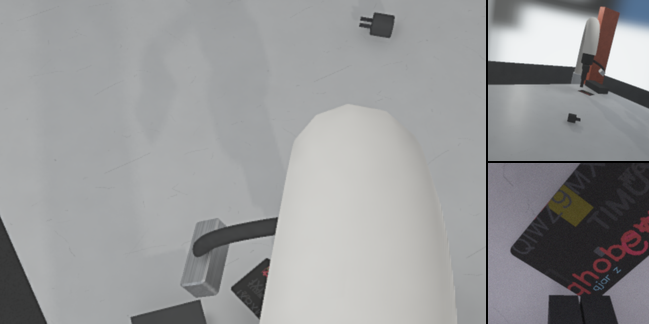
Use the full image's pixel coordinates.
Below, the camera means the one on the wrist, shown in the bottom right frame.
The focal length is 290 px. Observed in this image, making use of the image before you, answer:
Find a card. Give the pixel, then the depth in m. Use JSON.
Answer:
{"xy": [620, 205], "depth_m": 0.126}

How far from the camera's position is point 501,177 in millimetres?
117

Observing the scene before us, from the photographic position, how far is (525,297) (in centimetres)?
15.1

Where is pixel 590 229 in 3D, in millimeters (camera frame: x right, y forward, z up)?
(10, 131, 6)

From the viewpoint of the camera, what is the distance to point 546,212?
0.410 feet

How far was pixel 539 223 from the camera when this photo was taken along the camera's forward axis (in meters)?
0.128

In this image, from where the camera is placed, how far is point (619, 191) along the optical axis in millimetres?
122

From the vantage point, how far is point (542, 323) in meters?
0.162

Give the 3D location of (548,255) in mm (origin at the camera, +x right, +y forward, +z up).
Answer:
(-9, 137, -6)

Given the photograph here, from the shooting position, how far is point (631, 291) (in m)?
0.152

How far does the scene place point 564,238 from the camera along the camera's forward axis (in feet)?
0.434
